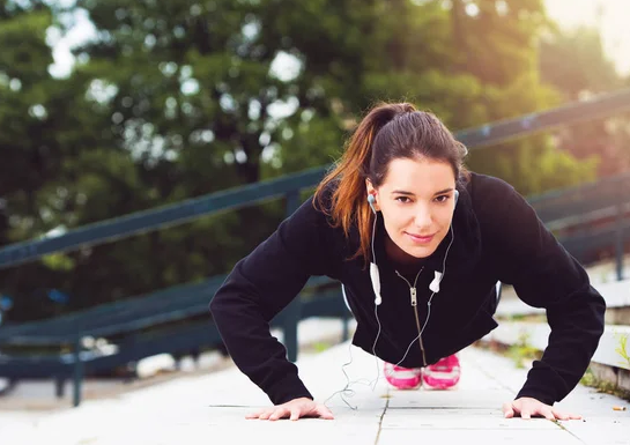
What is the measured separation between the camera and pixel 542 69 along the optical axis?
26.7m

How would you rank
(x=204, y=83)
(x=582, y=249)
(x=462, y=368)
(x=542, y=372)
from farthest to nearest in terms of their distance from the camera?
(x=204, y=83), (x=582, y=249), (x=462, y=368), (x=542, y=372)

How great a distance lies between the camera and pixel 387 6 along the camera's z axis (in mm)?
15363

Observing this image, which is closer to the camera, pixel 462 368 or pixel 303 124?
pixel 462 368

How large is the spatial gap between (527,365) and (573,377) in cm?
151

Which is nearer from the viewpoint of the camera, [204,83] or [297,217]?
[297,217]

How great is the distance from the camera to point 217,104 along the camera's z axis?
1472 centimetres

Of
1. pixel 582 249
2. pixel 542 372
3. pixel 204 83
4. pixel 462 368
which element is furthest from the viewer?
pixel 204 83

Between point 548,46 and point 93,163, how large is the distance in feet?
54.5

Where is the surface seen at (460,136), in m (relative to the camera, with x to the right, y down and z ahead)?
(0.75, -0.44, 4.65)

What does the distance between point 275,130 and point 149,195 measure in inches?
92.0

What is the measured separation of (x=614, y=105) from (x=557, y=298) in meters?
2.68

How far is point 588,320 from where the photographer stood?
8.72ft

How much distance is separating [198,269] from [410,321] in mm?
11595

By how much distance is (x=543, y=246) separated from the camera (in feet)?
8.70

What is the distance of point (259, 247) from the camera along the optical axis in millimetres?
2843

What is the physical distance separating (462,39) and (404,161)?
14092mm

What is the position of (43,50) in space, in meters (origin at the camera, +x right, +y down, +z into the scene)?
(-4.59, -2.91, 15.20)

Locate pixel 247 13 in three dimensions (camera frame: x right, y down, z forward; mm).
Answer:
(-1105, -3449, 14855)

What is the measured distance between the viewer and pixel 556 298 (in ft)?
8.80

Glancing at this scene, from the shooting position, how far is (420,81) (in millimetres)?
14350

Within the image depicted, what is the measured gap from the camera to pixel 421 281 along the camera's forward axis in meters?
2.79

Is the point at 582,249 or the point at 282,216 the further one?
the point at 282,216
